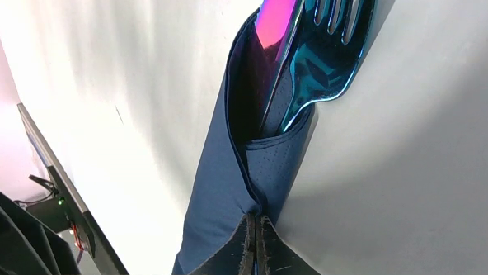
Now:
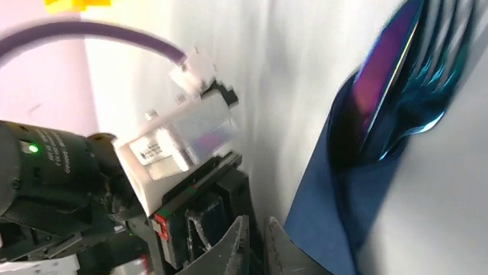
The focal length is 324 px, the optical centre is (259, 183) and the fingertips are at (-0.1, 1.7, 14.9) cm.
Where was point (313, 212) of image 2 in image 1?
[217, 191]
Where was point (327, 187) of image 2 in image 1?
[230, 160]
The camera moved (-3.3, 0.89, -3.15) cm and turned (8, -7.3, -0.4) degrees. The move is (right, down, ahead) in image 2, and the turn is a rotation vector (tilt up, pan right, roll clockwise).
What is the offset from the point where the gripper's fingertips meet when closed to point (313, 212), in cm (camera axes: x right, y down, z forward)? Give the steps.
In image 1: (217, 191)
Lens distortion: small
Corrected for the turn = (217, 191) rotated by (-8, 7.3, 0.4) degrees = (258, 236)
Shift in x = 258 - 313 = -55 px
Pixels from centre = 258 - 259 = -1 px
Depth = (focal length * move right - pixels from centre * move ahead) / shift = (324 * (-3.3) - (-1) * (-3.15)) / (-55) = (-1069.2 - 3.15) / (-55) = -1072.35 / (-55) = 19.5 cm
Right of the camera = (x - centre x) * depth / focal length = (313 - 259) * 19.5 / 324 = 3.2 cm
Down from the camera = (y - centre y) * depth / focal length = (212 - 183) * 19.5 / 324 = 1.7 cm
From the fingertips = (right, down, depth) - fingertips = (3.2, 1.7, 19.5) - (-0.1, 1.7, 14.9) = (3.3, 0.0, 4.6) cm
If I closed now, would that point be between the fingertips? no
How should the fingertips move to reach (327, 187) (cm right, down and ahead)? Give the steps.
In image 1: (230, 160)
Lens distortion: small
Corrected for the turn = (230, 160) rotated by (-8, 7.3, 0.4) degrees = (271, 205)
Shift in x = 271 - 327 = -56 px
Pixels from centre = 271 - 259 = 12 px
Depth = (focal length * move right - pixels from centre * move ahead) / shift = (324 * (-3.3) - 12 * (-3.15)) / (-56) = (-1069.2 - (-37.8)) / (-56) = -1031.4 / (-56) = 18.4 cm
Right of the camera = (x - centre x) * depth / focal length = (327 - 259) * 18.4 / 324 = 3.9 cm
Down from the camera = (y - centre y) * depth / focal length = (187 - 183) * 18.4 / 324 = 0.2 cm
From the fingertips = (right, down, depth) - fingertips = (3.9, 0.2, 18.4) - (-0.1, 1.7, 14.9) = (4.0, -1.5, 3.5) cm
If I closed now, would that point be between the fingertips? no
